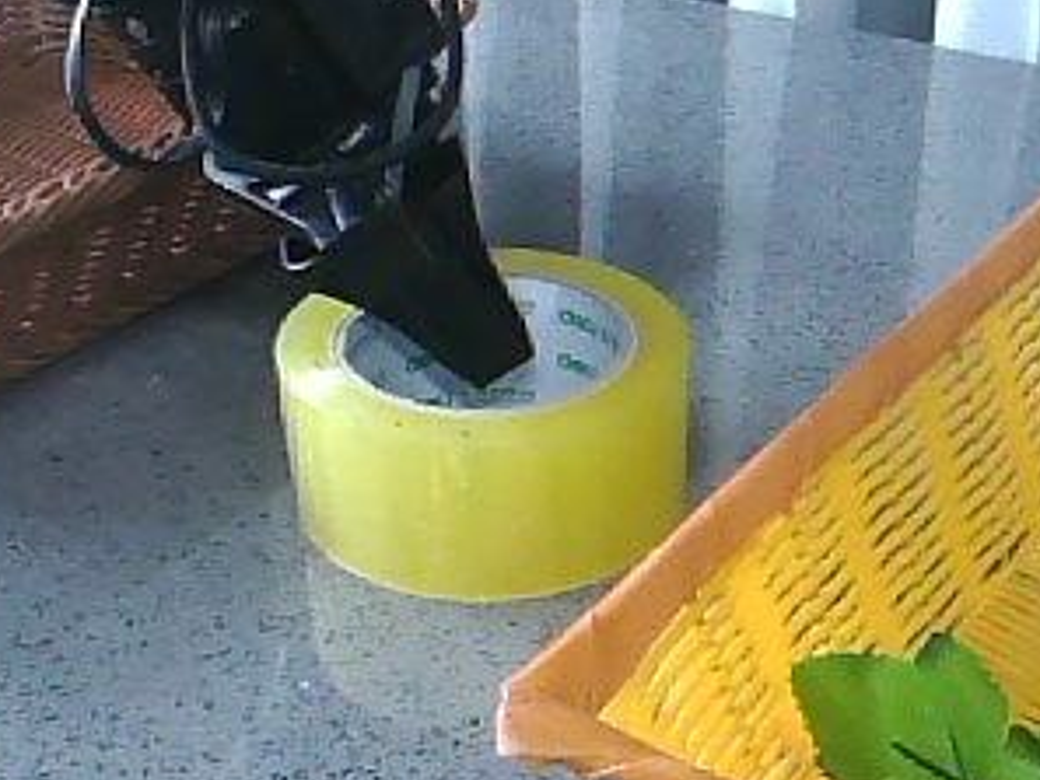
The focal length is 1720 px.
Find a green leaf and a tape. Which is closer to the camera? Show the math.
Green leaf: at (933, 771), depth ≈ 32.2 cm
Tape: at (527, 484), depth ≈ 43.6 cm
Comparison: 32.2 < 43.6
Closer to the camera: green leaf
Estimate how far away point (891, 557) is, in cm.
39.6
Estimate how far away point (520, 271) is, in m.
0.51
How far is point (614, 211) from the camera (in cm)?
65.0
